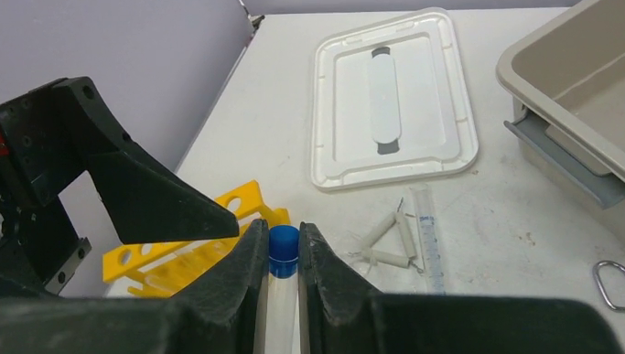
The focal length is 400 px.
(1) Can you tell how far point (220, 119) is from the camera, in cm?
Solution: 69.2 cm
(2) Guess how far point (177, 74) is from the lens. Report lengths in cm.
Solution: 69.1 cm
(3) what is distance of point (614, 161) to the camera
Report lengths in cm.
Solution: 29.9 cm
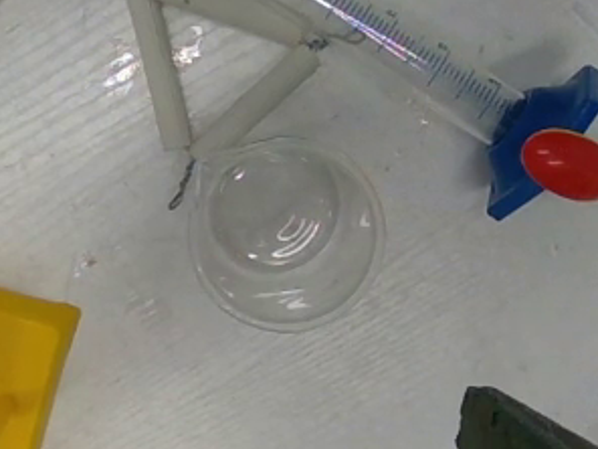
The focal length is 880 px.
(4) Can you tell how far point (548, 439) is from the camera, in cm?
Solution: 11.1 cm
(5) Guess how far point (196, 375) is from the lens. Report lengths in cm.
Solution: 33.2 cm
(6) what is distance of point (594, 326) to the camera
Report lengths in cm.
Solution: 34.3 cm
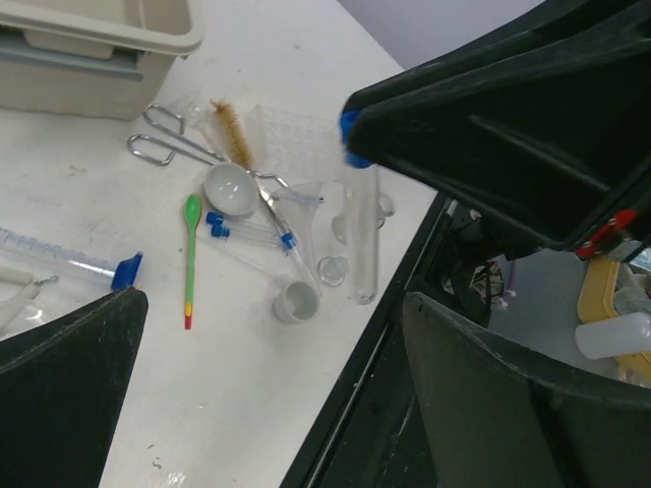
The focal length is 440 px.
(7) Can you tell how far point (166, 244) is from the camera, in cm?
Solution: 43.8 cm
(8) Guess how far point (157, 347) is from the lens. Report lengths in cm.
Solution: 39.5 cm
(9) what is distance of point (571, 347) to the camera
Report lengths in cm.
Solution: 76.4 cm
